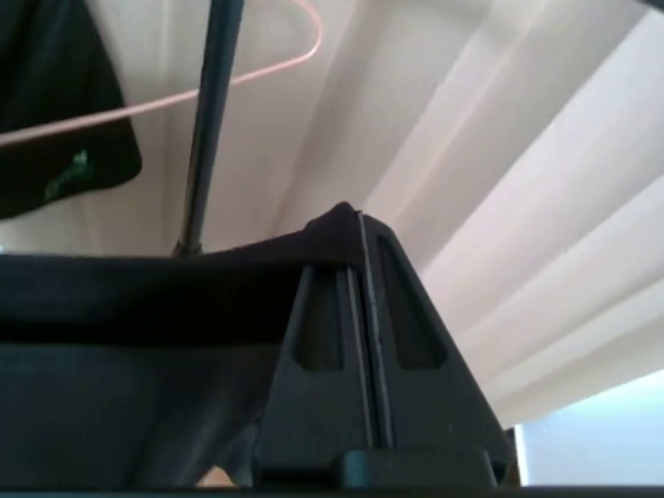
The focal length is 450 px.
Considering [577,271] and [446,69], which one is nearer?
[446,69]

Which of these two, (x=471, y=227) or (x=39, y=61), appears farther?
(x=471, y=227)

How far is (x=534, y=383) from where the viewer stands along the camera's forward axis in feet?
3.789

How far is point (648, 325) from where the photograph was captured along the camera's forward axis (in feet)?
2.905

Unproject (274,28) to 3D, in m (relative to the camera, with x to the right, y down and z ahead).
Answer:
(-0.066, -0.257, 0.520)

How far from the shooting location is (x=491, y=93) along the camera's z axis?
1.866 feet

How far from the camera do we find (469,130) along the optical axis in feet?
2.017

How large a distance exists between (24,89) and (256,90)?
0.862 feet

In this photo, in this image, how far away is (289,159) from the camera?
73.3cm

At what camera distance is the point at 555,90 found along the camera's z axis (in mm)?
539

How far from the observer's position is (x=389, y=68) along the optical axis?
22.05 inches

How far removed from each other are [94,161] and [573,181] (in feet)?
2.276

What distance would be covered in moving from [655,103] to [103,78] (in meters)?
0.667

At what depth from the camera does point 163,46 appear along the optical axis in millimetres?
598

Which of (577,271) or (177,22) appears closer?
(177,22)

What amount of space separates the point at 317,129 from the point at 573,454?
1.027m

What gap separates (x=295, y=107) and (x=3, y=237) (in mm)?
672

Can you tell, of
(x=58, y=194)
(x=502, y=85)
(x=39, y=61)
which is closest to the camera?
(x=39, y=61)

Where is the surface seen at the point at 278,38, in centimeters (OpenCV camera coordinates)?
(-6.3, -25.2, 53.3)

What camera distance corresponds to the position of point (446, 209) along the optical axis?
2.344 ft

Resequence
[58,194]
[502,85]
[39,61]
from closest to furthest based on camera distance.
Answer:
[39,61]
[502,85]
[58,194]

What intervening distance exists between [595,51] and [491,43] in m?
0.111

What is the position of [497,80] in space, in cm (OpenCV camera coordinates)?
(20.4, -20.6, 55.5)
